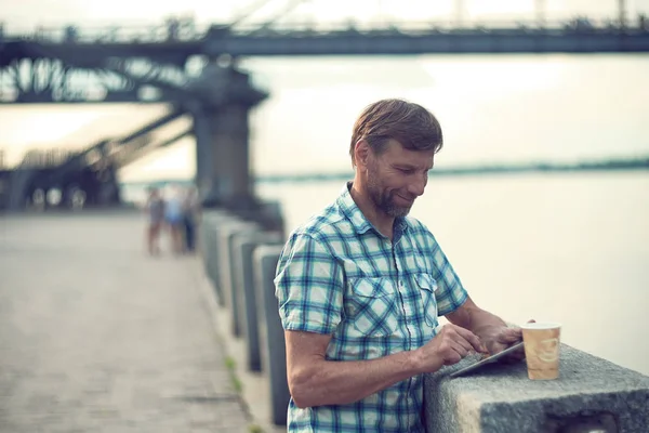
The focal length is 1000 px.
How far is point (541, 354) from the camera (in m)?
2.465
